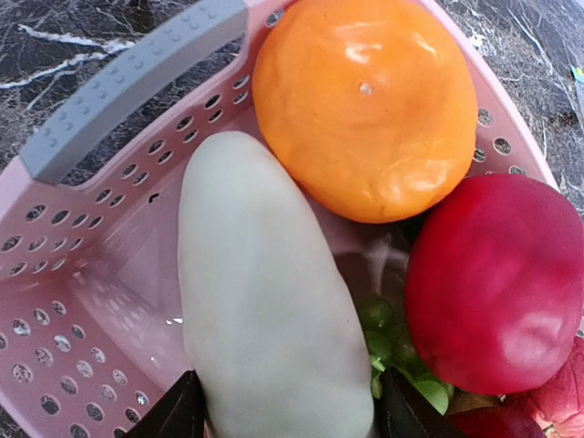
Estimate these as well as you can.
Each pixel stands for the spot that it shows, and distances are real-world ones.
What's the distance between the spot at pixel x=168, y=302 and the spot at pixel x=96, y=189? roughly 2.8 inches
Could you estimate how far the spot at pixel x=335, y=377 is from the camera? The camera is 2.8 inches from the spot at pixel x=335, y=377.
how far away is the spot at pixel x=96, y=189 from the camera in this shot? The camera is 4.2 inches from the spot at pixel x=96, y=189.
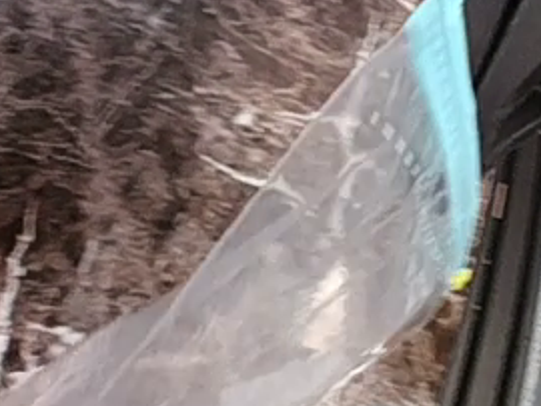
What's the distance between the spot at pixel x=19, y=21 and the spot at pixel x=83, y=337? roughly 7.1 inches
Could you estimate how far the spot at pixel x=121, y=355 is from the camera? The camera is 12.4 inches from the spot at pixel x=121, y=355.
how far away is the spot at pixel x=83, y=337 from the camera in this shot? The camera is 12.2 inches from the spot at pixel x=83, y=337.
